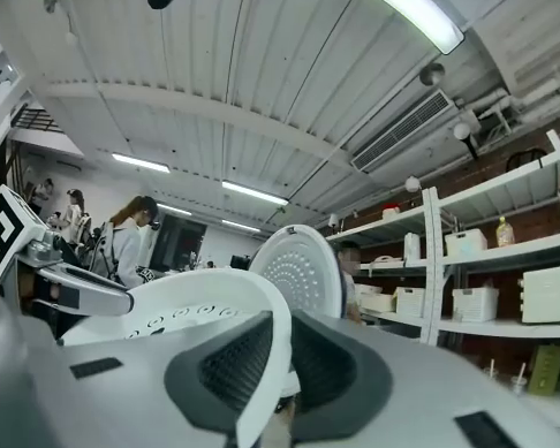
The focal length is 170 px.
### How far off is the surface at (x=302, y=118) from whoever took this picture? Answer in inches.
About 70.2 in.

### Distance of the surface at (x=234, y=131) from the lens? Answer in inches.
About 85.2 in from the camera.

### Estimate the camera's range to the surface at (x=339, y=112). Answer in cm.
The surface at (x=339, y=112) sits about 160.2 cm away.

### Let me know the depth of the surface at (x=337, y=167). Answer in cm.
Looks like 246.3 cm.

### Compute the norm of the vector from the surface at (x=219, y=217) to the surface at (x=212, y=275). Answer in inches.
roughly 193.0 in

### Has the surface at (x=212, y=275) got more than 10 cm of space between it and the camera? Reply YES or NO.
YES.

